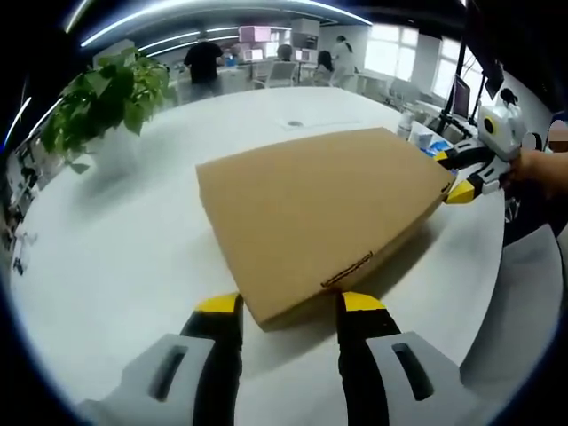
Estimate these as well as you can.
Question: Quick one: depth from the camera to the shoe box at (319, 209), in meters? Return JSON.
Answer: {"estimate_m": 0.128}

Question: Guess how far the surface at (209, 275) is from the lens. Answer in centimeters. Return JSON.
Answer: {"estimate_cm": 18.3}

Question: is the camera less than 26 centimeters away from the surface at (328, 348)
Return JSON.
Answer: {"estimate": true}

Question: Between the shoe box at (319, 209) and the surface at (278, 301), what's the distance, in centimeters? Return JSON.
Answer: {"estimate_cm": 6.8}

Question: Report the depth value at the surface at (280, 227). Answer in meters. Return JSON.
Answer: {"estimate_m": 0.116}

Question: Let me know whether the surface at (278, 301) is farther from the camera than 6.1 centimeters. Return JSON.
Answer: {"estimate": true}

